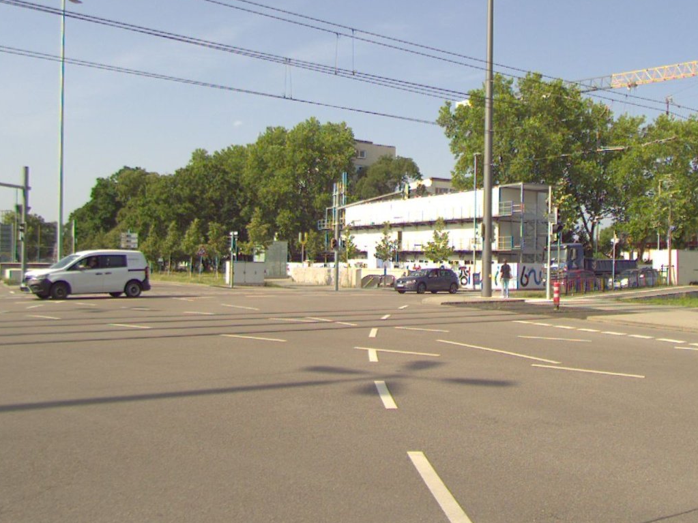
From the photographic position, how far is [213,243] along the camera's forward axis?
61.3 metres

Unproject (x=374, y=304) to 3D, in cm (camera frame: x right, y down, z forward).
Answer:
(82, 126, 2052)

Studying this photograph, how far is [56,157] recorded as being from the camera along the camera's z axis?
112 ft

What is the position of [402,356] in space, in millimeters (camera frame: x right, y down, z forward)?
(814, 1366, 9930)

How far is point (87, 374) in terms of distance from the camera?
8.19 metres

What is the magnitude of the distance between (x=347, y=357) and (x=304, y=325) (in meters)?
4.51

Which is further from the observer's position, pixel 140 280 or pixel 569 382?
pixel 140 280

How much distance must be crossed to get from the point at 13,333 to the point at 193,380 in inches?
232

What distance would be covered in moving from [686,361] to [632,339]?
7.25 feet

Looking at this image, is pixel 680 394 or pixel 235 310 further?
pixel 235 310

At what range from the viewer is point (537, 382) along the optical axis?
808cm

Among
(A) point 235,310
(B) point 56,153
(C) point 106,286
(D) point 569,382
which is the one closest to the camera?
(D) point 569,382

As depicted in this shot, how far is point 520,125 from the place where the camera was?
6875cm

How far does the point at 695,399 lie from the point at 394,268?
4962 cm

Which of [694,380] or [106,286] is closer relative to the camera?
[694,380]

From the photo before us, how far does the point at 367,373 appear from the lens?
27.9 ft

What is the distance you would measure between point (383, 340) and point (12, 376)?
5835 millimetres

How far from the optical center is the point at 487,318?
1629 cm

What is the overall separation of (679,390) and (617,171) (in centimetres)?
6621

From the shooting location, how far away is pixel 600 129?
240 feet

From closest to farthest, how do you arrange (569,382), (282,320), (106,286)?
1. (569,382)
2. (282,320)
3. (106,286)

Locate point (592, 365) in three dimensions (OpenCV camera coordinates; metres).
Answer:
(3.52, 1.45, 9.48)

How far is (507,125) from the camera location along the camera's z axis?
7170cm
